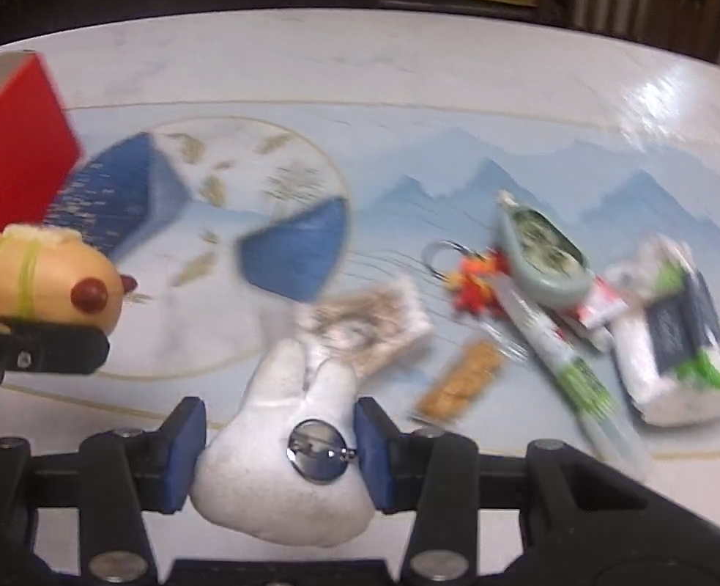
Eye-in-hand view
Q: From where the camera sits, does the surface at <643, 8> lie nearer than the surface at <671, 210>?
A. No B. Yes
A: A
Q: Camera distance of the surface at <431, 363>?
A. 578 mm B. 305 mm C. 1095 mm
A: B
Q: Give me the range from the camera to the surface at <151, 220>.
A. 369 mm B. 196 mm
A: A
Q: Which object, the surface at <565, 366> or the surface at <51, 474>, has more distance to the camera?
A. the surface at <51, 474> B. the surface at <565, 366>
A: B
